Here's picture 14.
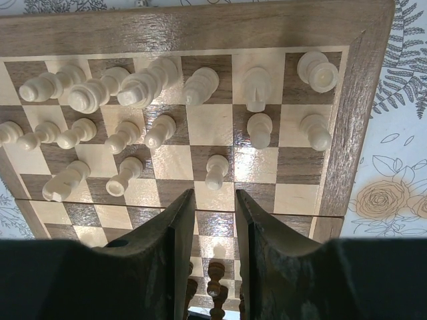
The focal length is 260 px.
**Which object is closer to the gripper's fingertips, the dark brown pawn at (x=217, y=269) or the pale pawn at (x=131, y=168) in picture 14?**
the pale pawn

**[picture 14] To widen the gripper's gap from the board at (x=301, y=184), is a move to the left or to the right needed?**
left

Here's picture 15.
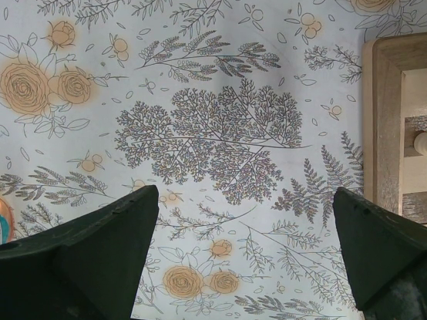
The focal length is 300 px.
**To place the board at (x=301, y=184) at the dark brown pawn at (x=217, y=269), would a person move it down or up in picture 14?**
down

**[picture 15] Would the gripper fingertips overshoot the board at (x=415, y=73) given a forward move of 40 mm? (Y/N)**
N

